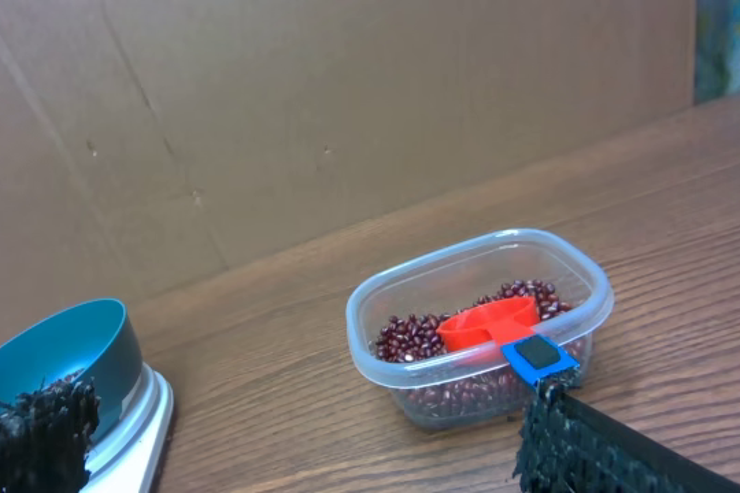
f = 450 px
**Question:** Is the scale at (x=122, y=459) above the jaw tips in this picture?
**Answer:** no

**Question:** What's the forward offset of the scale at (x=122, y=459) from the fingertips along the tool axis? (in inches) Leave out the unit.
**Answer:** 6.6

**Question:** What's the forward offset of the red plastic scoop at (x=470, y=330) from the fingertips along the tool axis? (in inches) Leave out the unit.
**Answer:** 6.2

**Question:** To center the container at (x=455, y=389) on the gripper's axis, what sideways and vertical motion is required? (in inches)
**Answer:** 3.2 right, then 4.4 down

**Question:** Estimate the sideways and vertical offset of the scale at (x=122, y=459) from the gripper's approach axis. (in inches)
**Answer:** 5.8 left, then 8.7 down

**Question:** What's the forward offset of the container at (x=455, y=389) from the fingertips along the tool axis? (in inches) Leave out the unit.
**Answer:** 5.0

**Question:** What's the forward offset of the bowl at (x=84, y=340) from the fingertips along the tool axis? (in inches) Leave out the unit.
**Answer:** 11.3

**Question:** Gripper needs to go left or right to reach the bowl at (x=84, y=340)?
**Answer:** left

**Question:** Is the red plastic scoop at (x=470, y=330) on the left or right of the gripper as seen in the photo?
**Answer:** right

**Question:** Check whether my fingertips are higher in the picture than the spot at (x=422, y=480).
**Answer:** yes

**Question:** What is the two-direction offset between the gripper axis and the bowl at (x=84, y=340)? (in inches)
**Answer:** 9.1 left, then 7.8 down

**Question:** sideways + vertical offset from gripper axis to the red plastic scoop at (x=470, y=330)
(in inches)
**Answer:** 3.8 right, then 3.6 down

